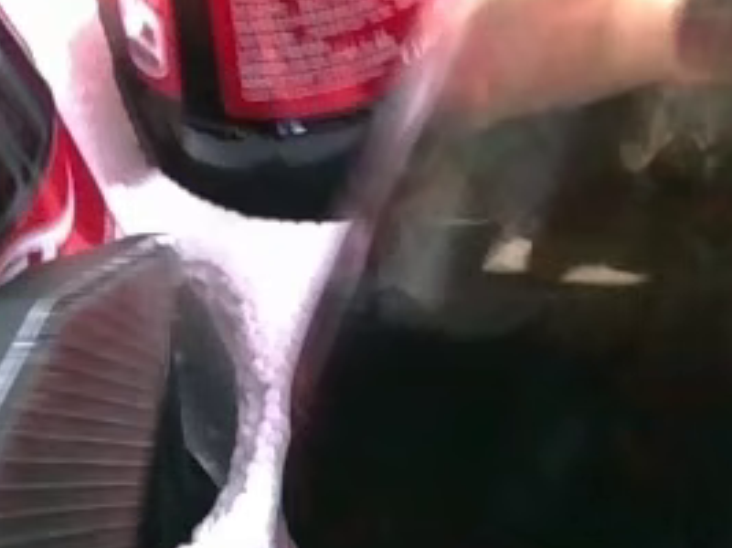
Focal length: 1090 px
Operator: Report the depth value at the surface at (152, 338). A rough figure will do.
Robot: approximately 0.10 metres
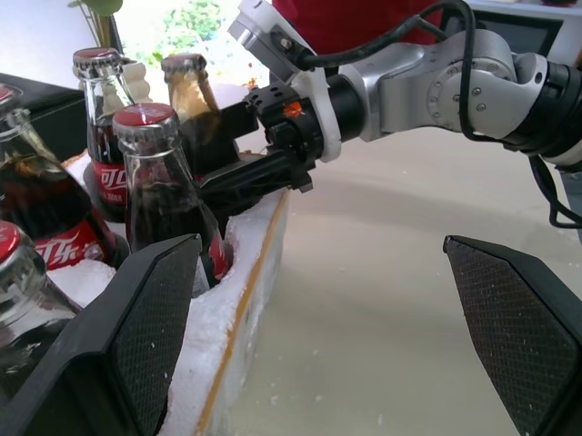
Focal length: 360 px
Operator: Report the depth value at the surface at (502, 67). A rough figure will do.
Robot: approximately 0.22 metres
